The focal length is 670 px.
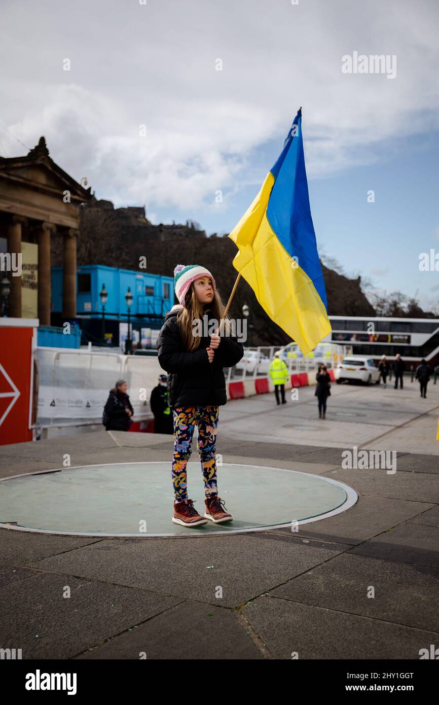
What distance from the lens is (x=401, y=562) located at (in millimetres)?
4270

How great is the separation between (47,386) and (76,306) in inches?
1313

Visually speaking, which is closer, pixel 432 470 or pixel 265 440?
pixel 432 470

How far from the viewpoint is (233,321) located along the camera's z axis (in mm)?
6152

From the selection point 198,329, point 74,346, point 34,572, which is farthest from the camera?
point 74,346

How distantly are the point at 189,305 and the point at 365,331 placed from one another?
52.0 m

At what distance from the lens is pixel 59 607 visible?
3498 mm

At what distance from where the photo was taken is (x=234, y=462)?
27.5ft

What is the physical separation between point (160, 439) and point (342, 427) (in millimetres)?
13069

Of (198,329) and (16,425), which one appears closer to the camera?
(198,329)

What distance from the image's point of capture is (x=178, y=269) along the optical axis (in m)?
5.42

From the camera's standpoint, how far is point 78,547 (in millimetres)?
4555

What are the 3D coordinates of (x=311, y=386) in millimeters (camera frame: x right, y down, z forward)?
(5290, 1938, 38531)

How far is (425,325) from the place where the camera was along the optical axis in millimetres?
53906

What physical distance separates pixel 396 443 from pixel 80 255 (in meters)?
56.6

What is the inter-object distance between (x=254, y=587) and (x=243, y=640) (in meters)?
0.70

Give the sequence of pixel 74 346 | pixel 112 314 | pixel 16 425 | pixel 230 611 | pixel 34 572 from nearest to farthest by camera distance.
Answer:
pixel 230 611 < pixel 34 572 < pixel 16 425 < pixel 74 346 < pixel 112 314

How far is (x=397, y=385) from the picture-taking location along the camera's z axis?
132ft

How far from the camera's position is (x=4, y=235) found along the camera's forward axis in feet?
138

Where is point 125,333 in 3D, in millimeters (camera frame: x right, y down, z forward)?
(-6648, -1308, 47375)

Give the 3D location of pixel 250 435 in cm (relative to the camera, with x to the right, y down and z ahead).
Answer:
(92, 247, 1984)

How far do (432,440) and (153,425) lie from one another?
316 inches

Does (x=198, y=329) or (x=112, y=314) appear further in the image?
(x=112, y=314)
